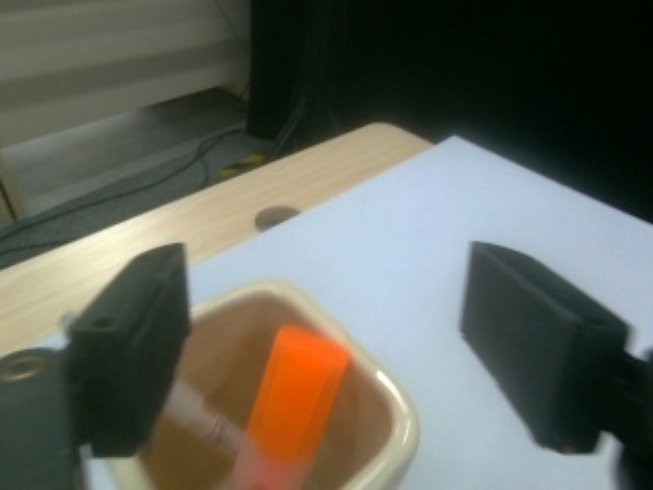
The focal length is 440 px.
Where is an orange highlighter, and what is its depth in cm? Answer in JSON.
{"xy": [309, 360], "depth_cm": 13.2}
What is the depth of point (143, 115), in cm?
190.3
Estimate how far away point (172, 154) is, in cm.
168.9
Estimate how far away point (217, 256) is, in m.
0.327
